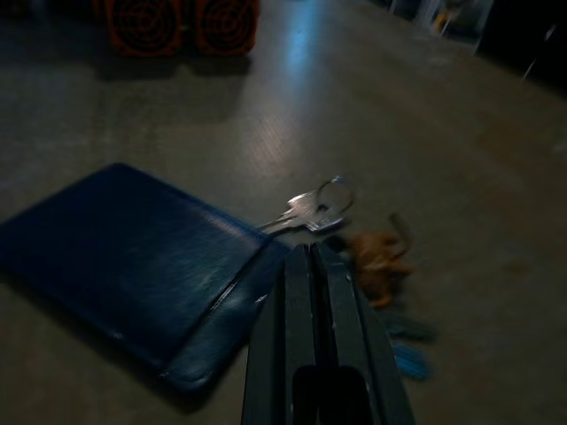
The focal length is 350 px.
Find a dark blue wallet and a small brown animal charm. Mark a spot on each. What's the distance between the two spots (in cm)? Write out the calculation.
Dark blue wallet: at (168, 274), depth ≈ 13.7 cm
Small brown animal charm: at (381, 269), depth ≈ 15.0 cm
Difference across the image ≈ 8.7 cm
Depth difference = 15.0 − 13.7 = 1.3 cm
Straight-line distance = √(difference across the image² + depth difference²) = √(8.7² + 1.3²) = 8.8 cm
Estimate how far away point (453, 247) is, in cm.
18.8
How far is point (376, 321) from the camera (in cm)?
7.4
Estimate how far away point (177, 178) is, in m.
0.189
